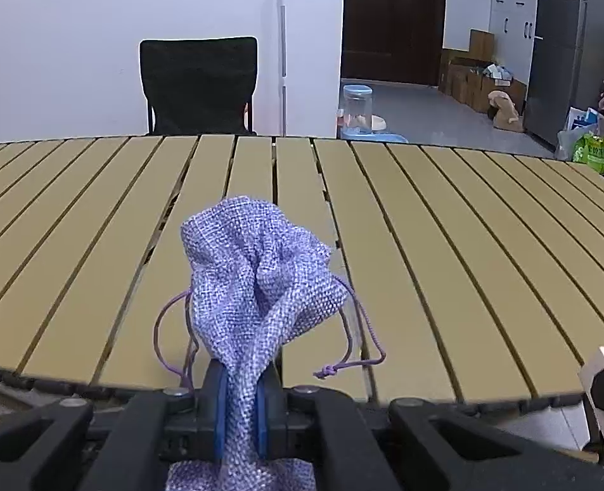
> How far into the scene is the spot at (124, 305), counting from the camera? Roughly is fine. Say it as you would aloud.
thirty-six centimetres
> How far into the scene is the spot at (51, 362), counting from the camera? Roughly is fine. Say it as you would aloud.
twenty-nine centimetres
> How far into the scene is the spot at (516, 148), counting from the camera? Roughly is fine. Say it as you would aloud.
two hundred sixty-nine centimetres
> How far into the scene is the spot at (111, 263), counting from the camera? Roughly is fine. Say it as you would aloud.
forty-one centimetres
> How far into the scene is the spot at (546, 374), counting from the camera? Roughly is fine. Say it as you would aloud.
thirty-one centimetres
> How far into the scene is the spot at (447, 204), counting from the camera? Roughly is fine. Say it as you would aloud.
fifty-seven centimetres
